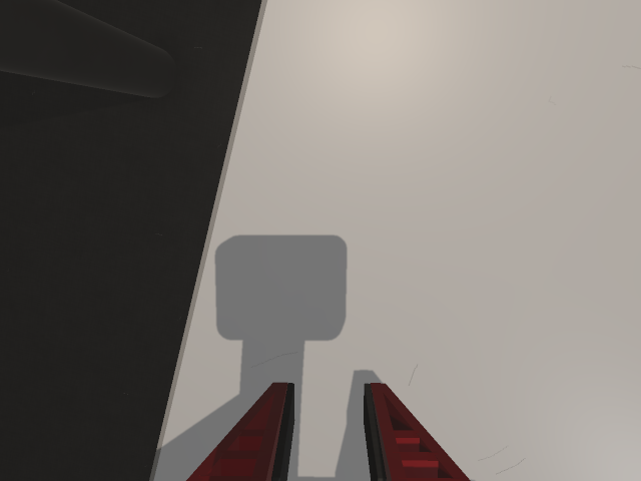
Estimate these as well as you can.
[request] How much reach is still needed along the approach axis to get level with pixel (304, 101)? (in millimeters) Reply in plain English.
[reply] Pixel (304, 101): 25 millimeters.
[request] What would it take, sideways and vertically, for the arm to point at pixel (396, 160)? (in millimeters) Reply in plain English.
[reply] It needs 20 millimeters right and 67 millimeters up.
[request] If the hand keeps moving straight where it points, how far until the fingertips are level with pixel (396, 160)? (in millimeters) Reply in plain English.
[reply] About 25 millimeters along the axis.
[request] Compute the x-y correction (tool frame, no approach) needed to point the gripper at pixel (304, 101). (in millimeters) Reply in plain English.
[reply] Jog 8 millimeters left and 84 millimeters up.
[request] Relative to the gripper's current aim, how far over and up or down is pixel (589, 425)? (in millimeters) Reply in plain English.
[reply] Adjust 89 millimeters right and 22 millimeters down.
